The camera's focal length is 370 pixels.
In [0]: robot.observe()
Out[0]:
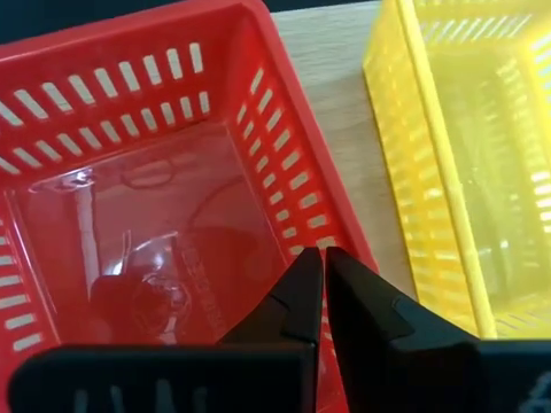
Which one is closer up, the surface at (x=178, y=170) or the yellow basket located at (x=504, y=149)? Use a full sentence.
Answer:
Of the yellow basket located at (x=504, y=149) and the surface at (x=178, y=170), the one nearer the lens is the surface at (x=178, y=170).
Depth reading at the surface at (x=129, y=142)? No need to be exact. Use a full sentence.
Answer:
The depth of the surface at (x=129, y=142) is 7 inches.
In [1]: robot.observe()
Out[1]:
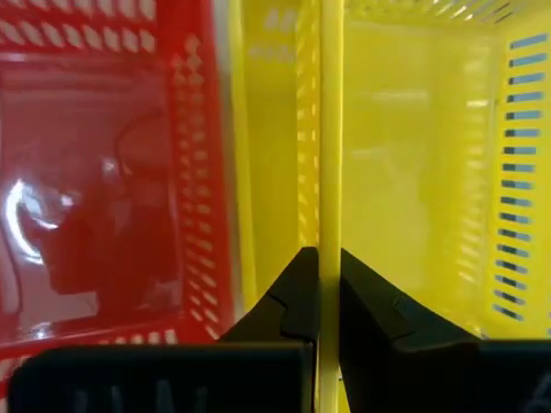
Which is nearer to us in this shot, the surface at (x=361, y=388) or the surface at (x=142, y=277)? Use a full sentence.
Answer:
In the depth comparison of the surface at (x=361, y=388) and the surface at (x=142, y=277), the closer one is the surface at (x=361, y=388).
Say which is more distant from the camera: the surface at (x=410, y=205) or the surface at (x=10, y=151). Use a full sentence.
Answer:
Depth comparison of the surface at (x=410, y=205) and the surface at (x=10, y=151): the farther is the surface at (x=410, y=205).
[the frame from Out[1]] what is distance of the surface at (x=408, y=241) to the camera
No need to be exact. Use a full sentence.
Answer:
The surface at (x=408, y=241) has a depth from the camera of 8 inches.
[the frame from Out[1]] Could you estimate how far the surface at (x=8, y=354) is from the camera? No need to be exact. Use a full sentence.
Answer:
From the lens, the surface at (x=8, y=354) is about 7 inches away.
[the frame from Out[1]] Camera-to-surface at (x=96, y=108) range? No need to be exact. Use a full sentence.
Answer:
The distance between the lens and the surface at (x=96, y=108) is 7 inches.
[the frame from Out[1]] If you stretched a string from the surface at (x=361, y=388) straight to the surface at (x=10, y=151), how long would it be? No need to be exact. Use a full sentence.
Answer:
distance from the surface at (x=361, y=388) to the surface at (x=10, y=151) is roughly 7 inches
